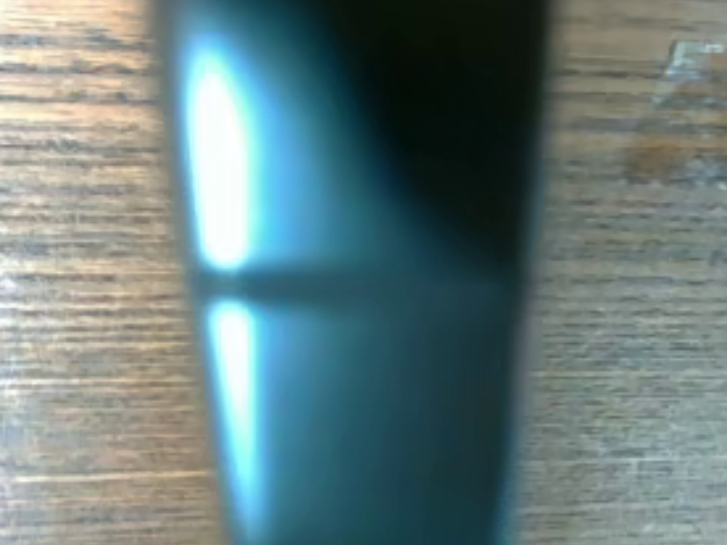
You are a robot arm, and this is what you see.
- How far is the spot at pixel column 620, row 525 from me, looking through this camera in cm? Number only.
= 12.7
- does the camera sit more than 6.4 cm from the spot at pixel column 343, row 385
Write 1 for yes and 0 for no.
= 1
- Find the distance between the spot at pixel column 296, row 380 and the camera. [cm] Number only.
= 10.4
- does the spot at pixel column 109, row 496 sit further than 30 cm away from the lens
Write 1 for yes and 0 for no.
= 0
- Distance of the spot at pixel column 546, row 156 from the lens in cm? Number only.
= 9.8
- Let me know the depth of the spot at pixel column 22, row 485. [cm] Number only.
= 11.2
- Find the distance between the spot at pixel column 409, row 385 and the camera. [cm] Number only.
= 10.6
